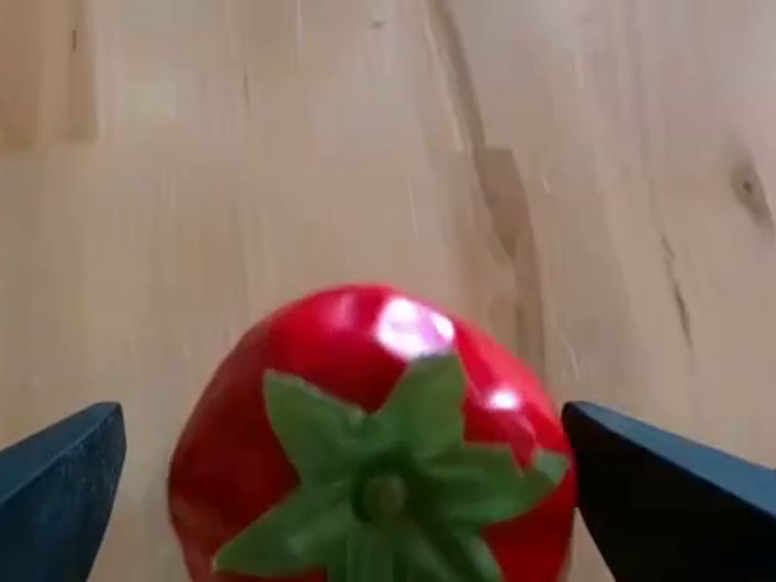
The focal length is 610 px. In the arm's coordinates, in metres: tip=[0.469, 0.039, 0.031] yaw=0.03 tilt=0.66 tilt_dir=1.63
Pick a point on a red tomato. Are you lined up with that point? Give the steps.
Red tomato: pixel (370, 474)
Spot straight below the gripper: (358, 441)
Gap right in the image ≈ 0.000 m
Gap up in the image ≈ -0.008 m
Image right, in the arm's axes = (cos(yaw), sin(yaw)) = (cos(0.03), sin(0.03)) = (1.000, 0.030)
Image up, in the arm's axes = (-sin(yaw), cos(yaw)) = (-0.030, 1.000)
Move = gap right · image right + gap up · image up = 0.000 · (1.000, 0.030) + (-0.008) · (-0.030, 1.000) = (0.000, -0.008) m
New position = tip + move = (0.469, 0.039) + (0.000, -0.008) = (0.469, 0.031) m
Distance to move = √(0.000² + (-0.008)²) = 0.008 m
Lined up (within 0.02 m)? 0.008 < 0.02, so yes
